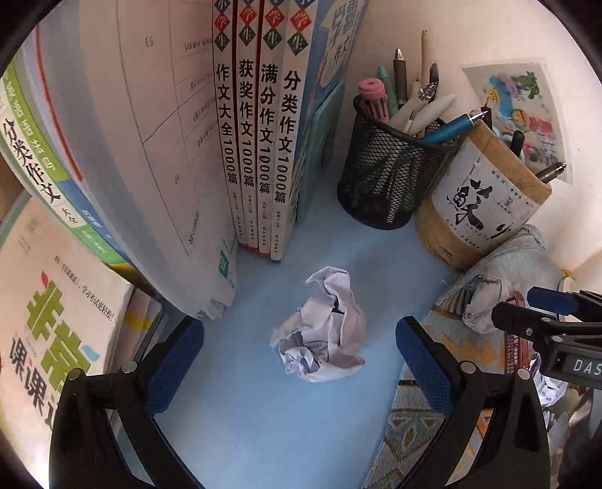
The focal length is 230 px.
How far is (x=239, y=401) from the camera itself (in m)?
0.11

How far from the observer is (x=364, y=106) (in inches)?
5.52

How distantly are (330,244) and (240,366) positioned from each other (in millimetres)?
105

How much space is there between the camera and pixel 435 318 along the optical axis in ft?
0.46

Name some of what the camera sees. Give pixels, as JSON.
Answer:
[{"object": "black mesh pen cup", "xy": [391, 169]}]

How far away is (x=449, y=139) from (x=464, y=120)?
19mm

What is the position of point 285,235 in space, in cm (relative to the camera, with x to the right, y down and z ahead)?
(-0.8, -0.9, 13.8)

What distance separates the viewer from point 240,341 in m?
0.13

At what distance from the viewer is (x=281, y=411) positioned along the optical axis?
0.353 ft

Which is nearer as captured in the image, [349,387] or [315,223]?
[349,387]

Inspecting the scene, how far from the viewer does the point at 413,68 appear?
12.6 centimetres

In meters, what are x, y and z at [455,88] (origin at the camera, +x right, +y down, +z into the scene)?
(0.125, -0.130, 0.117)

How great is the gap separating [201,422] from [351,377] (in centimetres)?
9.4

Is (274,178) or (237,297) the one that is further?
(237,297)

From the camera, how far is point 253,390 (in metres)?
0.11

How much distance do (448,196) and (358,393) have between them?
0.515 ft

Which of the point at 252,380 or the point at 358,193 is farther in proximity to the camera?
the point at 358,193

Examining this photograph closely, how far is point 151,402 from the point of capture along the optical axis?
51mm
